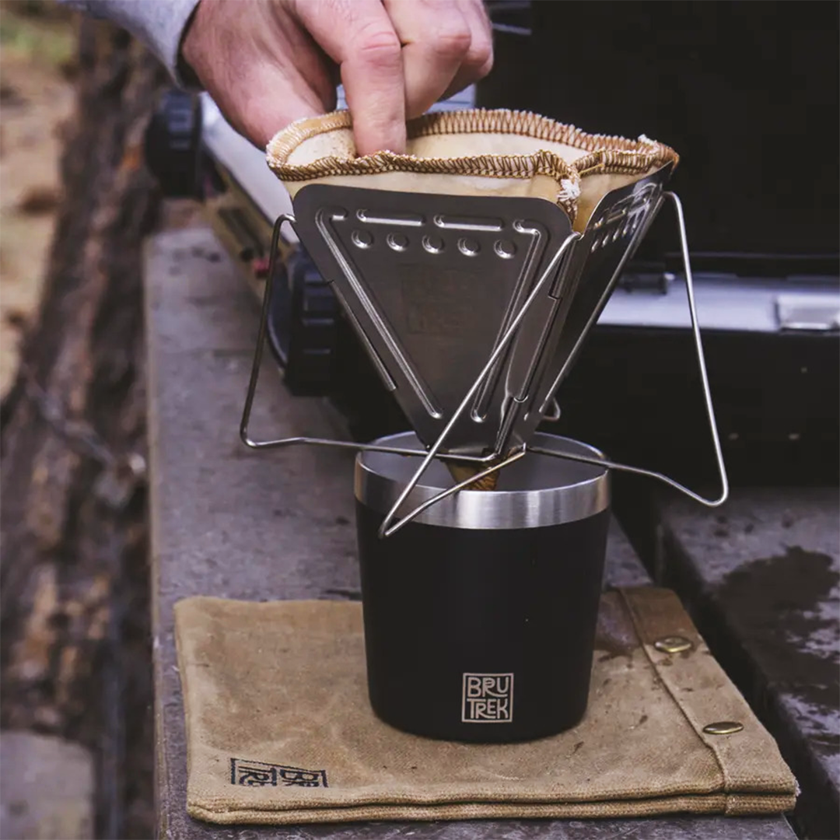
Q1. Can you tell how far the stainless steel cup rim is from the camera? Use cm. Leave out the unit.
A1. 72.7

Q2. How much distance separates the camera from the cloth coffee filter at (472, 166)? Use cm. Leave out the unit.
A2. 68.9

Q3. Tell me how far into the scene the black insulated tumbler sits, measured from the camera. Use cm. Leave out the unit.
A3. 73.4

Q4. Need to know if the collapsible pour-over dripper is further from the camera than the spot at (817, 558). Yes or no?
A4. no

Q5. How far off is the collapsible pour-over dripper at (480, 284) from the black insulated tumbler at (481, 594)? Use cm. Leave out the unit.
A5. 10.8

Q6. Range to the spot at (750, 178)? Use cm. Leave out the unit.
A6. 92.4

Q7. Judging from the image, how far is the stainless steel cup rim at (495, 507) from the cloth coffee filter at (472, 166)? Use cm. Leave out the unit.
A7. 11.8

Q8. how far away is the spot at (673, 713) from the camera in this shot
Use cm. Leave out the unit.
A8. 77.9

